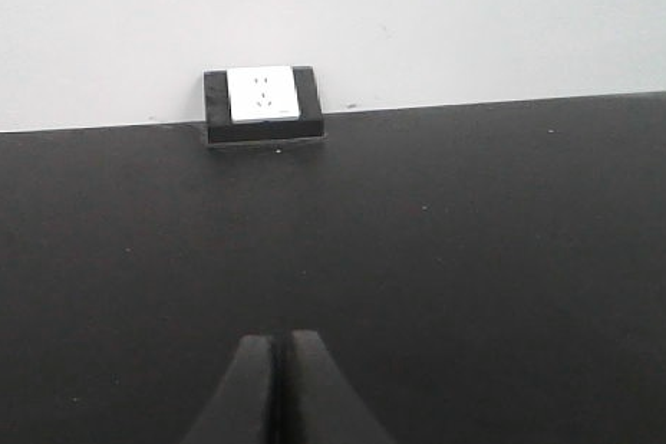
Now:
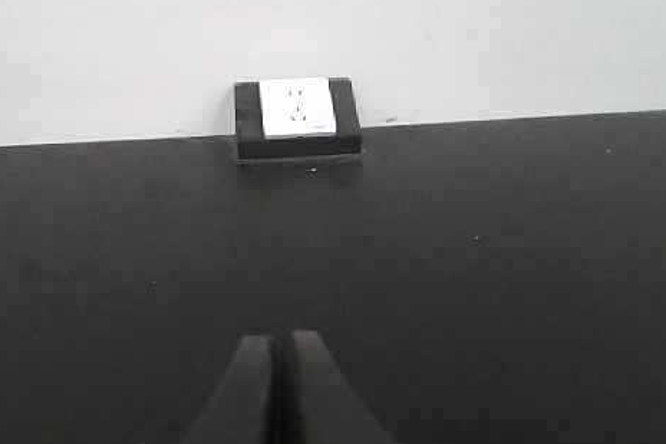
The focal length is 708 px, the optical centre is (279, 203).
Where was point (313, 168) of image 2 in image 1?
[279, 150]
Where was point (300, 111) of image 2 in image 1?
[266, 97]
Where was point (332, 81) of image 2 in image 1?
[295, 69]
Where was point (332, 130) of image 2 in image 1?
[296, 114]
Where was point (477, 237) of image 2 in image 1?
[426, 209]
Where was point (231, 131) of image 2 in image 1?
[201, 117]
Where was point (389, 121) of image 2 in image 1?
[350, 107]
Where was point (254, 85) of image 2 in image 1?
[222, 73]
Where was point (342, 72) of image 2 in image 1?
[305, 61]
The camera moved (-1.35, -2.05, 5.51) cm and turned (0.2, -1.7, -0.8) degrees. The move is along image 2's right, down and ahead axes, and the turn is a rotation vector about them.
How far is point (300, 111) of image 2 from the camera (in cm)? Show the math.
In image 1: (266, 97)
Lens distortion: small
With the camera's turn undone = (266, 97) rotated by (-0.2, 1.7, 0.8) degrees = (288, 100)
Disparity in x = 288 - 300 = -12 px
Pixels from centre = 288 - 279 = 9 px
Depth = (focal length * move right - pixels from centre * move ahead) / disparity = (708 * (-1.35) - 9 * 5.51) / (-12) = (-955.8 - 49.59) / (-12) = -1005.39 / (-12) = 83.8 cm
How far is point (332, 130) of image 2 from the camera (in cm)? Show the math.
In image 1: (296, 114)
Lens distortion: small
With the camera's turn undone = (296, 114) rotated by (-0.2, 1.7, 0.8) degrees = (318, 117)
Disparity in x = 318 - 332 = -14 px
Pixels from centre = 318 - 279 = 39 px
Depth = (focal length * move right - pixels from centre * move ahead) / disparity = (708 * (-1.35) - 39 * 5.51) / (-14) = (-955.8 - 214.89) / (-14) = -1170.69 / (-14) = 83.6 cm
